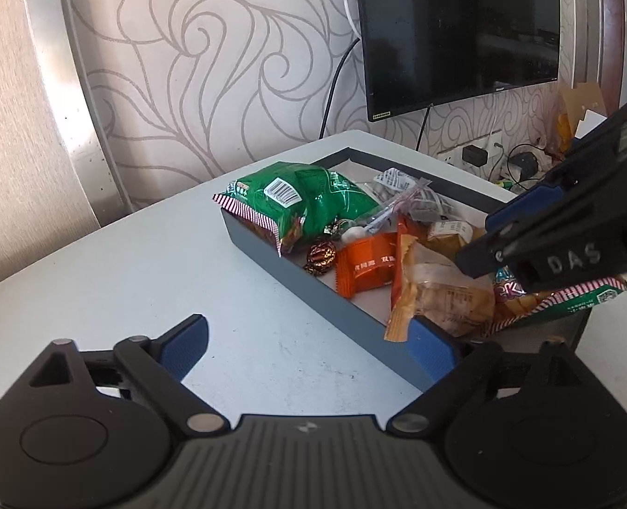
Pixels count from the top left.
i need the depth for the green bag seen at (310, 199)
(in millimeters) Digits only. 270
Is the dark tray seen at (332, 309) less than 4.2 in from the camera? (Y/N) N.
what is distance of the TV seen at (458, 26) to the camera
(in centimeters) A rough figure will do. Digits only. 58
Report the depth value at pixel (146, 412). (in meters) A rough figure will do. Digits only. 0.06
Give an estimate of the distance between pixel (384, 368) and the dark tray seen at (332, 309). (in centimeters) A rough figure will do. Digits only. 5
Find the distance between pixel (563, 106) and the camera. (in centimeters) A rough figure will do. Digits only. 117
